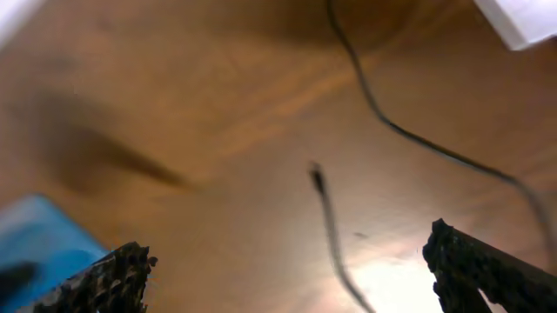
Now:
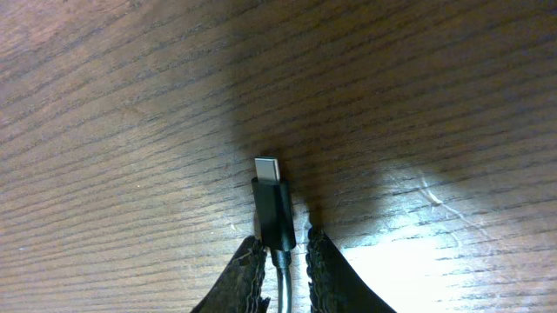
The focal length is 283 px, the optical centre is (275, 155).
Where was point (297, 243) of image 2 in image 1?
[324, 192]
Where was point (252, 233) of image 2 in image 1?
[309, 193]
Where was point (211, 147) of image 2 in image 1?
[293, 166]
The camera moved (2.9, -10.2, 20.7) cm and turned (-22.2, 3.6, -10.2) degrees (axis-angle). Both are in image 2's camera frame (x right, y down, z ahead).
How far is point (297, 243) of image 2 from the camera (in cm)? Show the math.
Same point in image 1: (324, 192)
Lens distortion: small
With the camera's turn undone = (324, 192) rotated by (22.2, -3.6, 10.2) degrees = (309, 88)
Parallax in y = 88 − 243 = -155 px
Pixels from centre = 88 − 155 = -67 px
Depth = (focal length × move down − pixels from centre × move ahead) / parallax = (283 × (-10.2) − (-67) × 20.7) / (-155) = (-2886.6 − (-1386.9)) / (-155) = -1499.7 / (-155) = 9.7 cm
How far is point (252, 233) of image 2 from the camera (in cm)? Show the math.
Same point in image 1: (309, 193)
Lens distortion: small
With the camera's turn undone = (309, 193) rotated by (22.2, -3.6, 10.2) degrees = (294, 86)
Parallax in y = 86 − 233 = -147 px
Pixels from centre = 86 − 155 = -69 px
Depth = (focal length × move down − pixels from centre × move ahead) / parallax = (283 × (-10.2) − (-69) × 20.7) / (-147) = (-2886.6 − (-1428.3)) / (-147) = -1458.3 / (-147) = 9.9 cm
